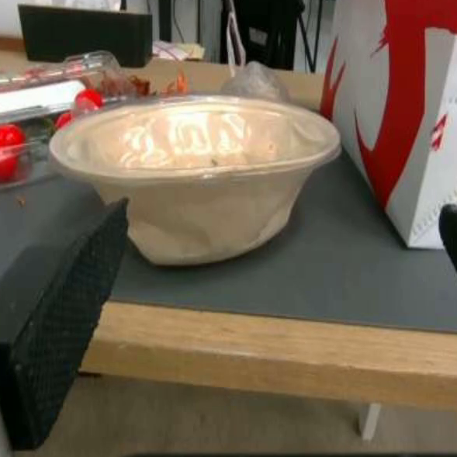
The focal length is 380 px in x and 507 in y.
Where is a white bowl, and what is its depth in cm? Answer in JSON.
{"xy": [162, 154], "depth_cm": 33.0}
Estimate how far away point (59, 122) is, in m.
0.411
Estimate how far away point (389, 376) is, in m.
0.223
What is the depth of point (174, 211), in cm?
24.2
